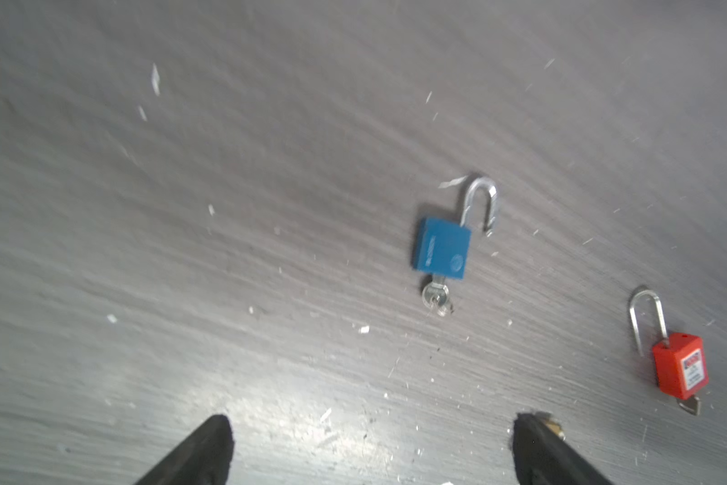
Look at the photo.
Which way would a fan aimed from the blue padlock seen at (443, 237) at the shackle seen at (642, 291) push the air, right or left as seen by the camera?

right

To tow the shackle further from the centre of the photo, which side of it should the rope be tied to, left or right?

right

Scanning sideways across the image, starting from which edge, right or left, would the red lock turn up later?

left

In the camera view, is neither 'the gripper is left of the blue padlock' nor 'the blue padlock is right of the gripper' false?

yes

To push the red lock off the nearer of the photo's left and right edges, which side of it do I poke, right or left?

left

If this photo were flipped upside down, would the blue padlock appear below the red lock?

yes

